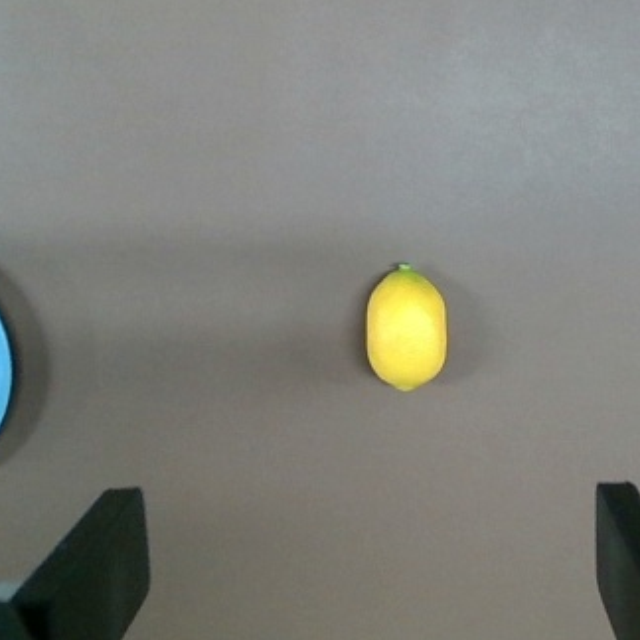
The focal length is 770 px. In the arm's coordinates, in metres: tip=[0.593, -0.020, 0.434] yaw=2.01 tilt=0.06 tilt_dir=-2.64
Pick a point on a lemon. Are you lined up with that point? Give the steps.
Lemon: at (407, 307)
Going straight down, the gripper lands at: (407, 262)
Gap right in the image ≈ 0.001 m
Gap up in the image ≈ -0.027 m
Image right, in the arm's axes = (cos(yaw), sin(yaw)) = (cos(2.01), sin(2.01)) = (-0.425, 0.905)
Image up, in the arm's axes = (-sin(yaw), cos(yaw)) = (-0.905, -0.425)
Move = gap right × image right + gap up × image up = 0.001 × (-0.425, 0.905) + (-0.027) × (-0.905, -0.425) = (0.024, 0.012) m
Goal = tip + move = (0.593, -0.020) + (0.024, 0.012) = (0.617, -0.008) m
Length of the move = √(0.024² + 0.012²) = 0.027 m
Lined up (within 0.02 m)? 0.027 ≥ 0.02, so no
